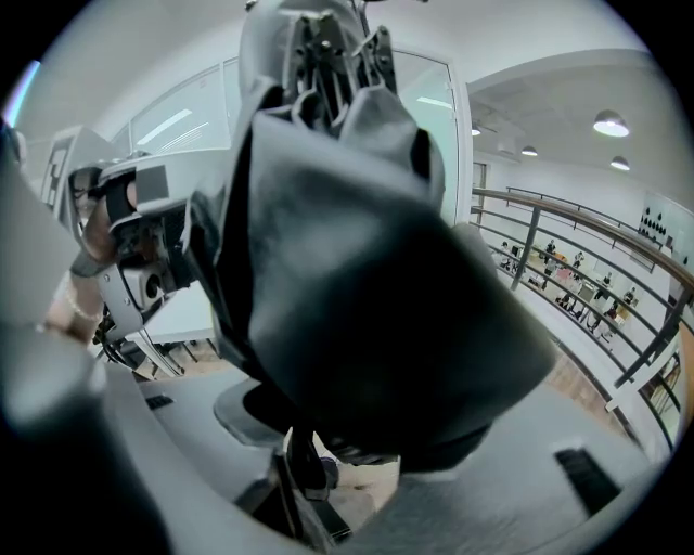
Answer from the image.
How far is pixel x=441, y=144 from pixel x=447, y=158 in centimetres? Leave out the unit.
16
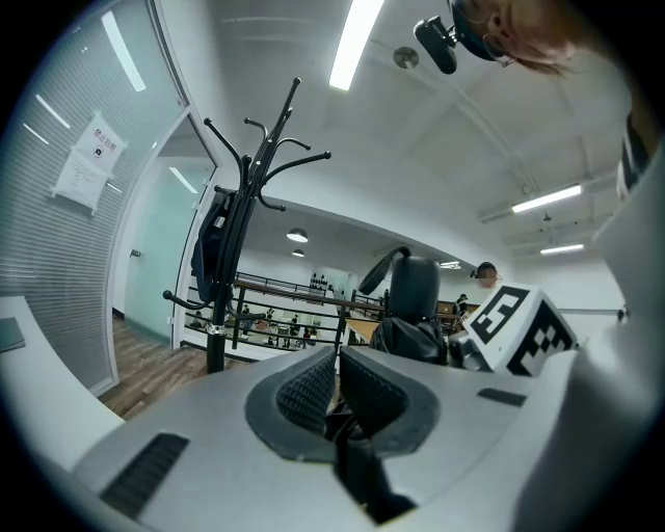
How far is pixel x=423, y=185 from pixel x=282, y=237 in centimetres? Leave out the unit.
328
